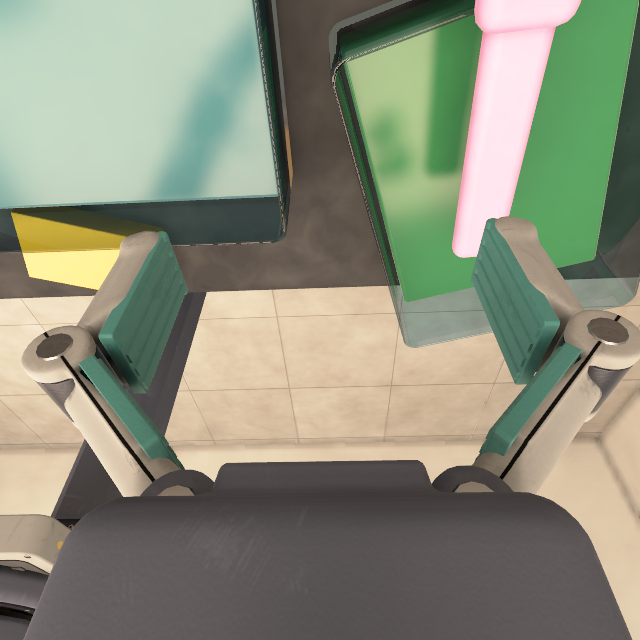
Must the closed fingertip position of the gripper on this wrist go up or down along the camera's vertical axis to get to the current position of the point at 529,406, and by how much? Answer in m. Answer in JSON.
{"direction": "down", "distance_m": 0.037}

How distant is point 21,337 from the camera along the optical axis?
1.620 m

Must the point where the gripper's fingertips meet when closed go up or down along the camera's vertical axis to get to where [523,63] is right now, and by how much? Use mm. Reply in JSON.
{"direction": "up", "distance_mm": 112}

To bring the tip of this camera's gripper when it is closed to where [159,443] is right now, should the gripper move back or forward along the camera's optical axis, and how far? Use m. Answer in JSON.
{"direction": "back", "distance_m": 0.055}

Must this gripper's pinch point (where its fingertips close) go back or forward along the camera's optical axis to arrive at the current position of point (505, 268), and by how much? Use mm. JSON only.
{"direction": "back", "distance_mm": 24}

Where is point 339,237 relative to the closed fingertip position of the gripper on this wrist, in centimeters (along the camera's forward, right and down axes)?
(29.7, 1.8, -6.5)

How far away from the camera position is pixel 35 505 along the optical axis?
204.4 centimetres

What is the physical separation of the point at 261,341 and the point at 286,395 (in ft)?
1.237

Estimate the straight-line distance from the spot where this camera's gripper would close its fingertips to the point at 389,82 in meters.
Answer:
0.216

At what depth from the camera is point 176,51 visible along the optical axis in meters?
0.276

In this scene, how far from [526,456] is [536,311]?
1.42 inches

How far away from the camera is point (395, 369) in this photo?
175.3cm

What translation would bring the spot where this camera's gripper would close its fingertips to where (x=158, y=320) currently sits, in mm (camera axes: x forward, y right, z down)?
(-15, -49, 21)

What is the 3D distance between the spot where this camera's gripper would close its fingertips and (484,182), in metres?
0.177

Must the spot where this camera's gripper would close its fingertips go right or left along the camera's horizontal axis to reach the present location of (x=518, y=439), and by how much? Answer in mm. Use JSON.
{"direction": "right", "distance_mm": 34}

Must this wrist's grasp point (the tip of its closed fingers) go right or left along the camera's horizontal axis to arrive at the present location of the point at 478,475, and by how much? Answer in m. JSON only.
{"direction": "right", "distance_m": 0.024}

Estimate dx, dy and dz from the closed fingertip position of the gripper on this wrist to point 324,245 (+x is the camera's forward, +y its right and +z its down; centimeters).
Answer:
(30.4, 0.3, -5.8)

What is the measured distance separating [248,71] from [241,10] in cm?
3.4

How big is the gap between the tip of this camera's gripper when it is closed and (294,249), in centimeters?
31.4

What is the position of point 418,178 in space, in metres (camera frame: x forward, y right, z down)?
(0.339, 0.080, -0.115)
